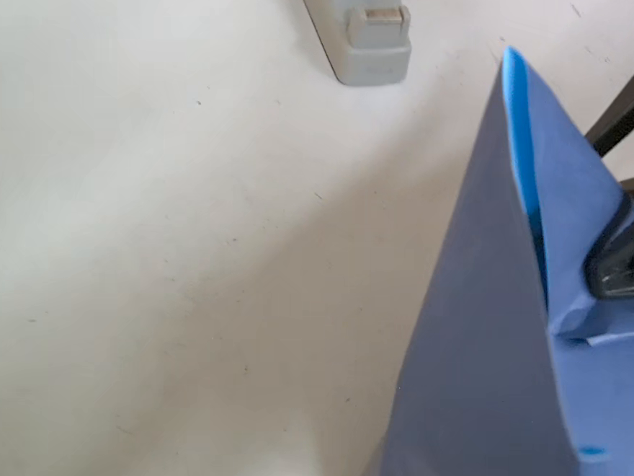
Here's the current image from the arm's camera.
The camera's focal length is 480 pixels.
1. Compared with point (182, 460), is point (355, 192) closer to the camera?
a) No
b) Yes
a) No
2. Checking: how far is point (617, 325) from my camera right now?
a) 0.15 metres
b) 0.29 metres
a) 0.15 metres
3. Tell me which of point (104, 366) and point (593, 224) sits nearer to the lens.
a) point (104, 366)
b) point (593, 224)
b) point (593, 224)
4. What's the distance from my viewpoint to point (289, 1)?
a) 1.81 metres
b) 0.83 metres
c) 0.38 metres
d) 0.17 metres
c) 0.38 metres
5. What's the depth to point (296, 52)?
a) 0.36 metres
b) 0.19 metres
a) 0.36 metres
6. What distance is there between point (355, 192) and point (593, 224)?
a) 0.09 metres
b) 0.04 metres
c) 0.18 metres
c) 0.18 metres
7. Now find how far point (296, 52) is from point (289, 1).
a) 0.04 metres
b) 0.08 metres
a) 0.04 metres
